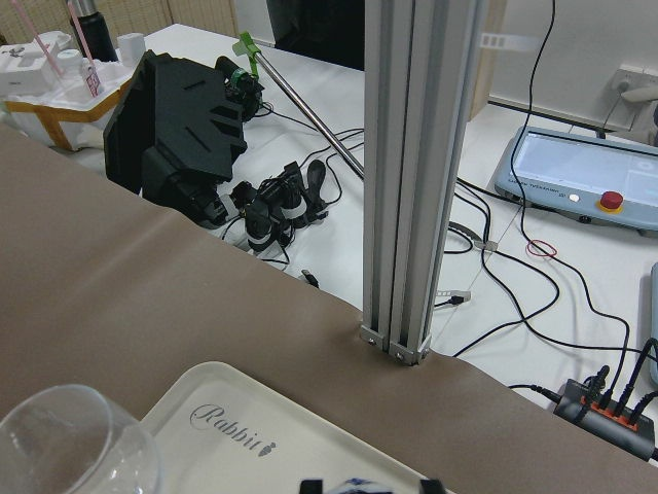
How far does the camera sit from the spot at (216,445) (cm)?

Around 42.6 cm.

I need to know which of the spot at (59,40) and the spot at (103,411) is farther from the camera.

The spot at (59,40).

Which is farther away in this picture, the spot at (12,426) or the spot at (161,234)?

I'd go with the spot at (161,234).

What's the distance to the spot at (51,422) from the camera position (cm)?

About 25.1 cm.

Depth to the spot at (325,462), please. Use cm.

Its depth is about 41.0 cm.

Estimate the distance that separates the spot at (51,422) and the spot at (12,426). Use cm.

Estimated: 1.8 cm.

